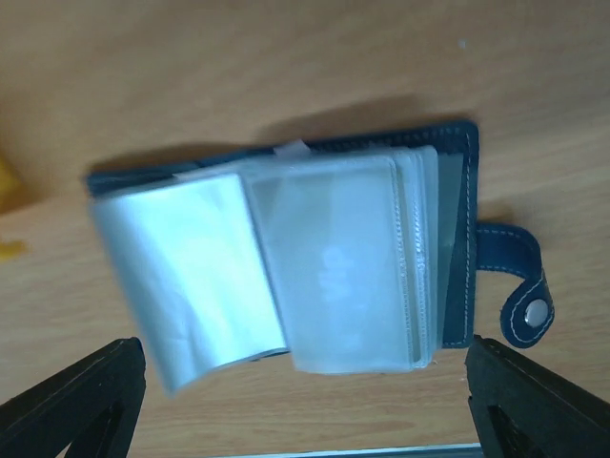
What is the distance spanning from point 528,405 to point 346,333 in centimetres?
8.9

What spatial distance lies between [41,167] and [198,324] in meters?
0.10

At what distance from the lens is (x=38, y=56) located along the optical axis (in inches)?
5.56

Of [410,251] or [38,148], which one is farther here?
[38,148]

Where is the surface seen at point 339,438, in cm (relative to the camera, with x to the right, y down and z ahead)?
(2.3, 12.7, 22.4)

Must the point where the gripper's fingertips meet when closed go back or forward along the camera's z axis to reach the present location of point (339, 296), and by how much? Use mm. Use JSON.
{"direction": "forward", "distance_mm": 51}

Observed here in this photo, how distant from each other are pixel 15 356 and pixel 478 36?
11.94 inches

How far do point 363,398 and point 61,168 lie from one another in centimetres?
18.8

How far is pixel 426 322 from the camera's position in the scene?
14.6cm

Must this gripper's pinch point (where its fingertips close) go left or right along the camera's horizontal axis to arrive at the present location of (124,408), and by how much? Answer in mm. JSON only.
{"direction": "left", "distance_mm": 42}

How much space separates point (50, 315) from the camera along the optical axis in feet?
0.70

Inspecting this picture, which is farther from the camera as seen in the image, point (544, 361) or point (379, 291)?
point (544, 361)

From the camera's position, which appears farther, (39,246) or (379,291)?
(39,246)

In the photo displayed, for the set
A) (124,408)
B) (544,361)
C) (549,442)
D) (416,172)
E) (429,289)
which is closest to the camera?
(549,442)

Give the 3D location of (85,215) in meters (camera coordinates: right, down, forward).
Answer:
(-0.101, -0.005, 0.174)

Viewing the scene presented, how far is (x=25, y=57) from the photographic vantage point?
0.467 feet

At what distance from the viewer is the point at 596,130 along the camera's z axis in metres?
0.12

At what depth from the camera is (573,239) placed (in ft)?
0.46

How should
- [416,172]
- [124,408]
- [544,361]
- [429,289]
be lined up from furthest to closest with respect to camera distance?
[544,361] > [429,289] > [416,172] > [124,408]

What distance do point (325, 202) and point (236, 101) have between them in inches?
1.97

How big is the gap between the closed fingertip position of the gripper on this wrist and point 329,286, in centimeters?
5.2

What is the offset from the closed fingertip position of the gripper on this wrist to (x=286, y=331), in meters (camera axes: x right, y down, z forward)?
(-0.008, 0.012, 0.069)

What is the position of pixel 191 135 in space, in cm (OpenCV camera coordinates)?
(-4.4, -3.6, 14.6)

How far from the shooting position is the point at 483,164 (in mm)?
134

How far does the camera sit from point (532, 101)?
12.2 centimetres

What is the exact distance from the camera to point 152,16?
0.420 ft

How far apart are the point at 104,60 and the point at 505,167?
0.15 meters
